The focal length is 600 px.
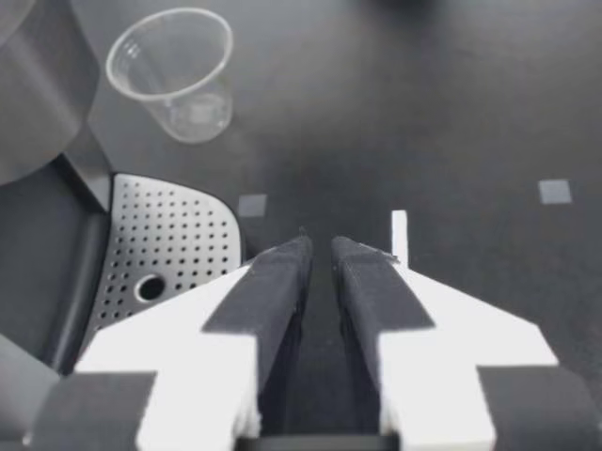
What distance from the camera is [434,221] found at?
422 mm

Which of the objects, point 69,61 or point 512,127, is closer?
point 69,61

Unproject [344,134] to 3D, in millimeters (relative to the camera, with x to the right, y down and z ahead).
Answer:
(20, -70, 476)

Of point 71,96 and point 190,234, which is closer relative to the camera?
point 71,96

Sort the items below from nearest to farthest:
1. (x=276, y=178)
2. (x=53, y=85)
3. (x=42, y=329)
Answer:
(x=53, y=85), (x=42, y=329), (x=276, y=178)

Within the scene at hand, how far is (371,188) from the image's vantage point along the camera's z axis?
1.456 feet

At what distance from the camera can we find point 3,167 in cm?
22.5

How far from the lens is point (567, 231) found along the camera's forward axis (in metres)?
0.401

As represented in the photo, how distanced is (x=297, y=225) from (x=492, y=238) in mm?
138

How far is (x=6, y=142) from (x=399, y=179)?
0.928 feet

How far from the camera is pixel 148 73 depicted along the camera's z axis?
0.501 m

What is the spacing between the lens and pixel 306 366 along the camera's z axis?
0.382 meters

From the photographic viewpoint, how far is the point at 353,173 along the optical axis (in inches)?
17.85

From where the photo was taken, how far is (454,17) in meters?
0.533

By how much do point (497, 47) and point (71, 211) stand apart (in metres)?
0.361

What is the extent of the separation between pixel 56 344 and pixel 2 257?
7.6 cm

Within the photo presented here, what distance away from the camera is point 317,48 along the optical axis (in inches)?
21.34

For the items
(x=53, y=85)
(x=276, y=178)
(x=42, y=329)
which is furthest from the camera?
(x=276, y=178)

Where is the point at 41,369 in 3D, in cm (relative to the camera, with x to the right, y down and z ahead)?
(-16.4, 8.7, 35.4)

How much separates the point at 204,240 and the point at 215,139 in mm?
125

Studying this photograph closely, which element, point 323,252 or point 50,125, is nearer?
point 50,125

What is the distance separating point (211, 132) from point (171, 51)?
0.250 ft

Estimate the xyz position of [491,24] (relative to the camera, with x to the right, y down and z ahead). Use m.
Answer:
(0.149, -0.172, 0.521)
